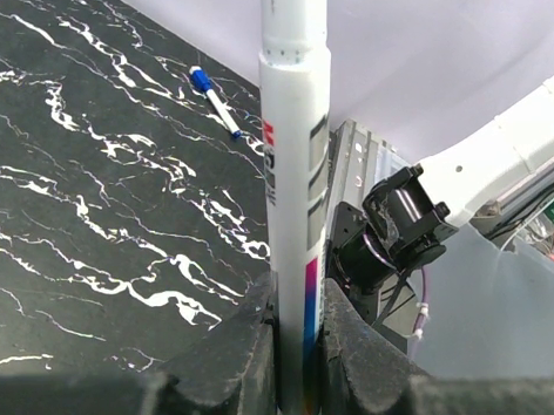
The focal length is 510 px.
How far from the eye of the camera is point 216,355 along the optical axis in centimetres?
8.5

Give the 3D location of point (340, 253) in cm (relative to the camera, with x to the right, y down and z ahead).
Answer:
(7.1, 5.1, 55.3)

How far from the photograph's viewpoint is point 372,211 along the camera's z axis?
0.495 meters

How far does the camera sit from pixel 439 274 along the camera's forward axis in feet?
2.192

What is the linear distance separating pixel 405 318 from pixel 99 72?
1.443 feet

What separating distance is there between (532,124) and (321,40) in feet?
1.375

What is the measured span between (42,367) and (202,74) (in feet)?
1.330

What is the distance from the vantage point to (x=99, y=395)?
3.4 cm

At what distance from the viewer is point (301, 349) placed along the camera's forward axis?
0.107 meters

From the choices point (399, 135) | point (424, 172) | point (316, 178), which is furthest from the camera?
point (399, 135)

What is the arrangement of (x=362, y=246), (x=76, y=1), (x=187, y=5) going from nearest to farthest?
1. (x=362, y=246)
2. (x=76, y=1)
3. (x=187, y=5)

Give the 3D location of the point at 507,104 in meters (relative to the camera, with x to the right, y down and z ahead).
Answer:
(0.334, -0.148, 0.718)

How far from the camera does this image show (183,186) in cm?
52.9

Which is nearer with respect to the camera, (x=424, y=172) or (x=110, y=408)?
(x=110, y=408)

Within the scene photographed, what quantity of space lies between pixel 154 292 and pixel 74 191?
4.54 inches

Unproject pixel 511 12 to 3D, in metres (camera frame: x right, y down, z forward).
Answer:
(0.300, -0.250, 0.637)

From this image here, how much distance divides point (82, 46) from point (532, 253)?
29.66 inches

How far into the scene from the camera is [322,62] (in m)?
0.072

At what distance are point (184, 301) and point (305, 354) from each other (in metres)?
0.352

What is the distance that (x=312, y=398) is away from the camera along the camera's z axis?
4.50 inches

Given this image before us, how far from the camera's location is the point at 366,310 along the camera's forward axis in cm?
54.1

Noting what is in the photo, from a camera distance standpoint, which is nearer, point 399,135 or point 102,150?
point 102,150

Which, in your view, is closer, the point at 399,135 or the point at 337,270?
the point at 337,270
